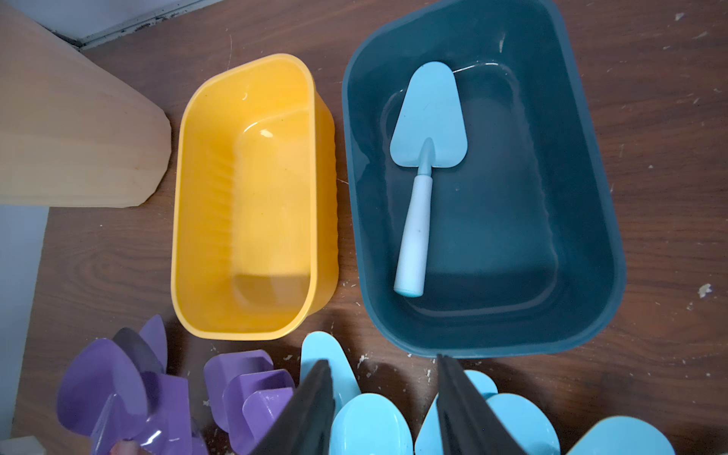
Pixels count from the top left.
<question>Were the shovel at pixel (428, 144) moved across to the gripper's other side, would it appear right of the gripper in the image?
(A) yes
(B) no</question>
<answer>(B)</answer>
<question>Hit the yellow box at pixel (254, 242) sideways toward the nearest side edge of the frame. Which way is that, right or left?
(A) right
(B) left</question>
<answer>(B)</answer>
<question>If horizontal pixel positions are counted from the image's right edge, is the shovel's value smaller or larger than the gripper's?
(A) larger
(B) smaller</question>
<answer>(B)</answer>
